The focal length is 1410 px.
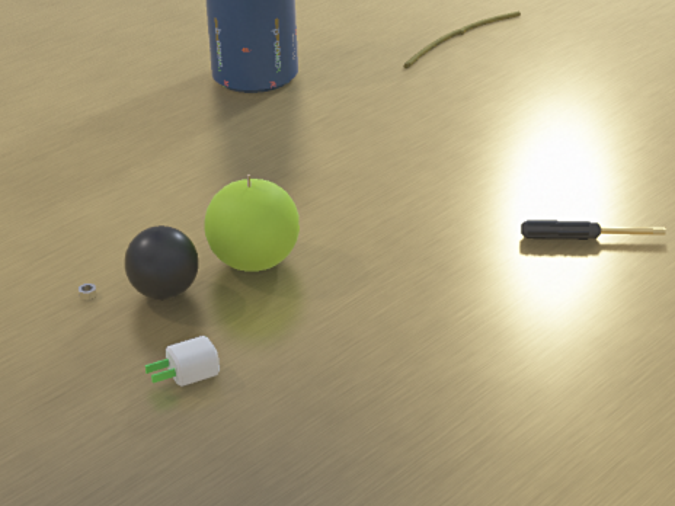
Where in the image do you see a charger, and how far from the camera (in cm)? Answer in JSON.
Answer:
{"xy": [186, 362], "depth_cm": 98.0}

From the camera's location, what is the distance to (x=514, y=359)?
100.9cm

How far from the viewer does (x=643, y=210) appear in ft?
3.871

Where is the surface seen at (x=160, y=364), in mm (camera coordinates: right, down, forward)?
(-124, 78, 993)

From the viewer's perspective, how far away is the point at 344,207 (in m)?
1.198

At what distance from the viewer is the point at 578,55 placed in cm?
144.3

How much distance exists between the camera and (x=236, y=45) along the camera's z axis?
1361 millimetres

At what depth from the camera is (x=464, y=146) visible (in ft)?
4.215

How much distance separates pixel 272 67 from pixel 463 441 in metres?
0.556

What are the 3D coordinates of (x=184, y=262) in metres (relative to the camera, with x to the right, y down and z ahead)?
(-0.115, 0.007, 1.057)

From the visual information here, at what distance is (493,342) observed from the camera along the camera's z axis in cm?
102.7

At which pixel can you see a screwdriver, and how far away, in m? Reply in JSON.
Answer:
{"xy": [578, 230], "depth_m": 1.135}

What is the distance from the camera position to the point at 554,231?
3.727 feet
